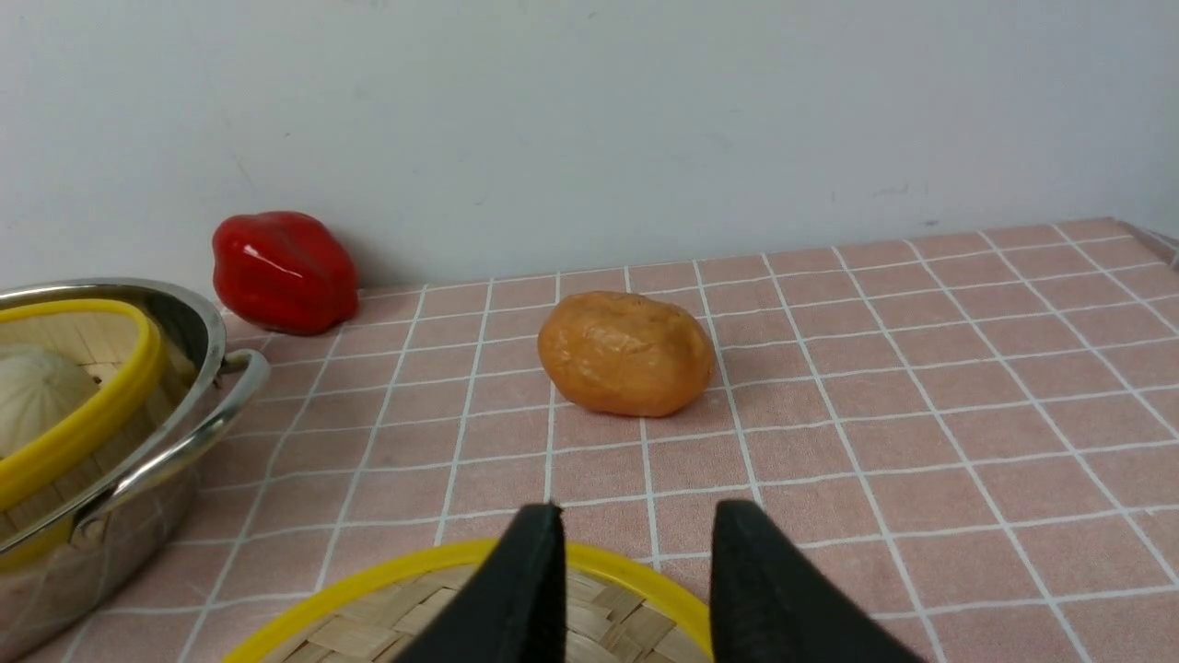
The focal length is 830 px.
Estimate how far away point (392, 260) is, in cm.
55.9
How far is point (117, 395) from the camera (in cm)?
31.4
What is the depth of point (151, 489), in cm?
31.2
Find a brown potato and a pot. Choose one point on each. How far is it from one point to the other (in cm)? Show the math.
Brown potato: at (624, 346), depth ~ 36.8 cm
Pot: at (92, 541), depth ~ 29.0 cm
Difference in the image plane ~ 19.7 cm
Depth difference = 36.8 - 29.0 = 7.8 cm
Straight-line distance = sqrt(difference in the image plane**2 + depth difference**2) = sqrt(19.7**2 + 7.8**2) = 21.2 cm
